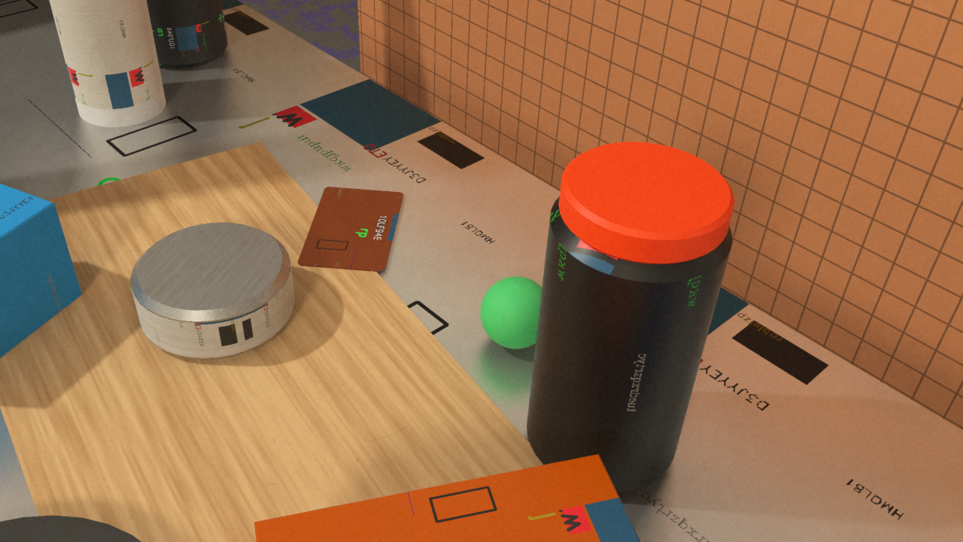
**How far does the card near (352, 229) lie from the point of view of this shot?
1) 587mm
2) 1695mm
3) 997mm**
1)

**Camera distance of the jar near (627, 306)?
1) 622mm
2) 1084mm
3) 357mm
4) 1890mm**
3)

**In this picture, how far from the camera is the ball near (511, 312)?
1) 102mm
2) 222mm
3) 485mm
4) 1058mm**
3)

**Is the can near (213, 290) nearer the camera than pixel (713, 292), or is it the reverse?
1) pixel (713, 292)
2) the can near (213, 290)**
1)

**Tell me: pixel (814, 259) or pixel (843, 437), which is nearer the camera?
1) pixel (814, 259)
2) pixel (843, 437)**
2)

